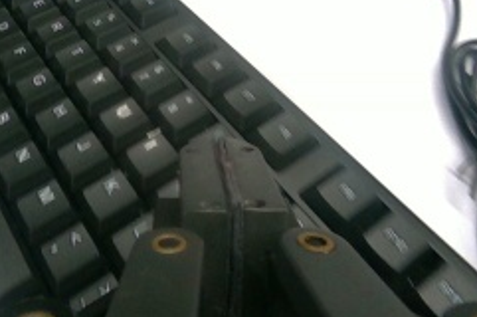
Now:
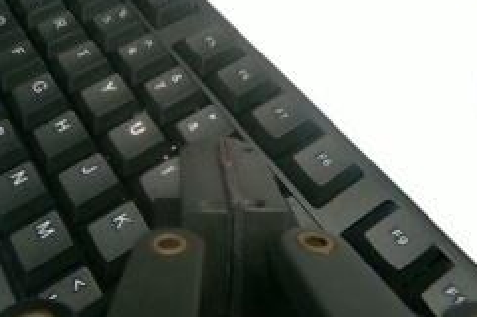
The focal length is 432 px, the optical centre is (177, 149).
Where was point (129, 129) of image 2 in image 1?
[117, 112]
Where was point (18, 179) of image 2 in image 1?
[23, 156]
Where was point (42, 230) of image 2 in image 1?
[45, 198]
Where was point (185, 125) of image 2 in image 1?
[165, 108]
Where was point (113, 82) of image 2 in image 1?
[104, 74]
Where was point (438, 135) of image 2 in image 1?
[390, 116]
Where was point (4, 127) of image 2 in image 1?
[10, 114]
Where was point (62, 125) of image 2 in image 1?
[59, 111]
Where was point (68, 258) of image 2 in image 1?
[67, 219]
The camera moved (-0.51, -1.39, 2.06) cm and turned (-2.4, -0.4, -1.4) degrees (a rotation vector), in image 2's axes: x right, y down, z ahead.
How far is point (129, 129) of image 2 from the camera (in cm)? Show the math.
Same point in image 1: (117, 112)
Lens distortion: small
With the camera's turn undone = (117, 112) rotated by (2.4, 0.4, 1.4) degrees = (121, 92)
Disparity in y = 92 - 129 = -37 px
Pixels from centre = 92 - 149 = -57 px
Depth = (focal length · move down - pixels from centre · move ahead) / disparity = (432 · (-1.39) - (-57) · 2.06) / (-37) = (-600.48 - (-117.42)) / (-37) = -483.06 / (-37) = 13.1 cm
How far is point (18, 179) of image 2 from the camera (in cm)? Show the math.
Same point in image 1: (23, 156)
Lens distortion: small
With the camera's turn undone = (23, 156) rotated by (2.4, 0.4, 1.4) degrees = (26, 134)
Disparity in y = 134 - 179 = -45 px
Pixels from centre = 134 - 149 = -15 px
Depth = (focal length · move down - pixels from centre · move ahead) / disparity = (432 · (-1.39) - (-15) · 2.06) / (-45) = (-600.48 - (-30.9)) / (-45) = -569.58 / (-45) = 12.7 cm
